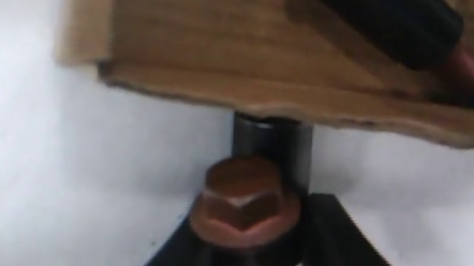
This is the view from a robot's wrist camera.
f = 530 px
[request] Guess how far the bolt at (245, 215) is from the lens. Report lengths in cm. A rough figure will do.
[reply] 9 cm
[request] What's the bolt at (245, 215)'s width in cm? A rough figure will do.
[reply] 2 cm
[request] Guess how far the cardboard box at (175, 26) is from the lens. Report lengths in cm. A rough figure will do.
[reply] 11 cm
